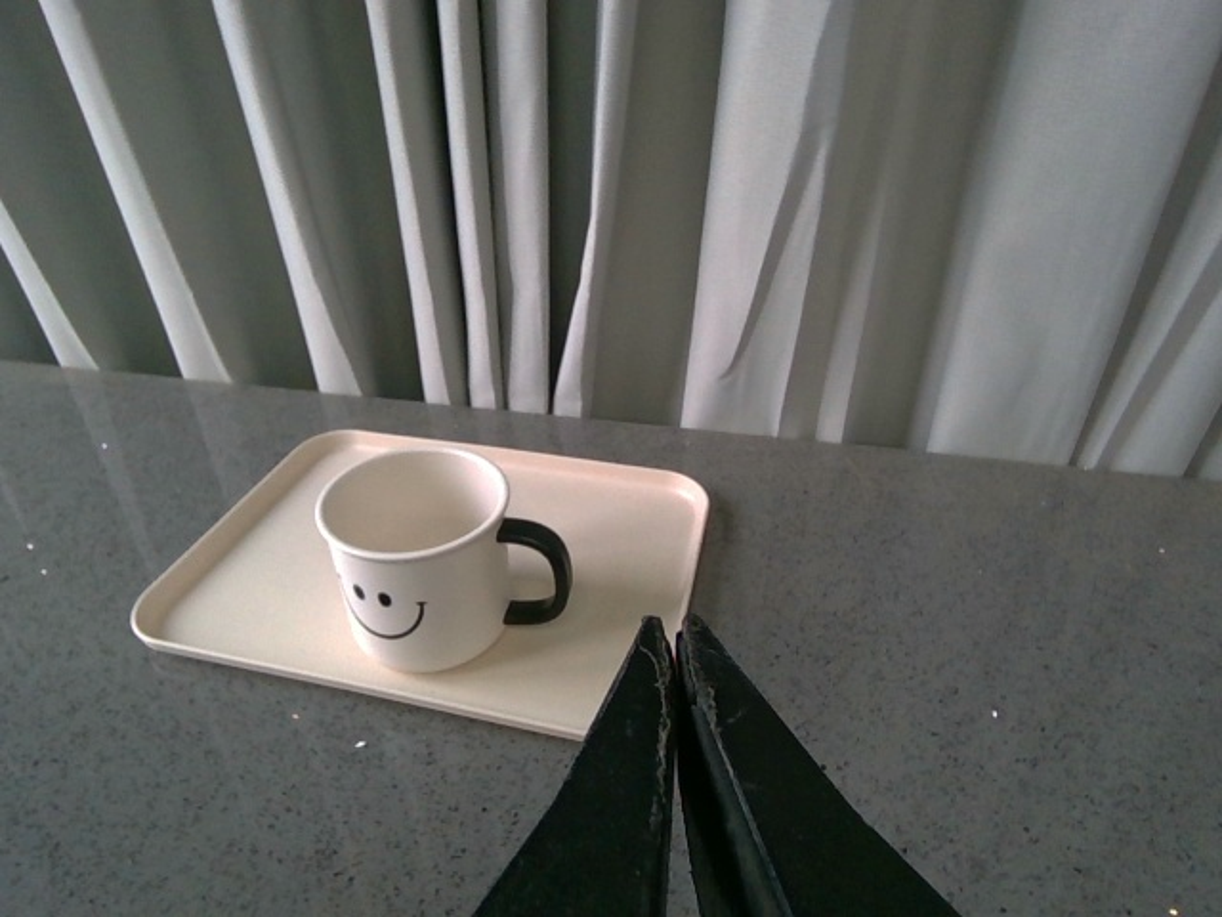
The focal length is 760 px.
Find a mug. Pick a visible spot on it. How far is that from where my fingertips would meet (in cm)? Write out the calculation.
Where the fingertips would meet: at (671, 638), depth ≈ 10.0 cm
Mug: at (413, 524), depth ≈ 42.4 cm
Forward = object depth - fingertip depth = 42.4 - 10.0 = 32.4 cm
Right of the fingertips ≈ -11.8 cm
Down from the fingertips ≈ 0.9 cm
Straight-line distance = √(forward² + right² + down²) = √(32.4² + (-11.8)² + 0.9²) = 34.5 cm
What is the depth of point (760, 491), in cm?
53.5
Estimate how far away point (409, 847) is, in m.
0.319
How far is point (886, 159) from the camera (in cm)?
46.2
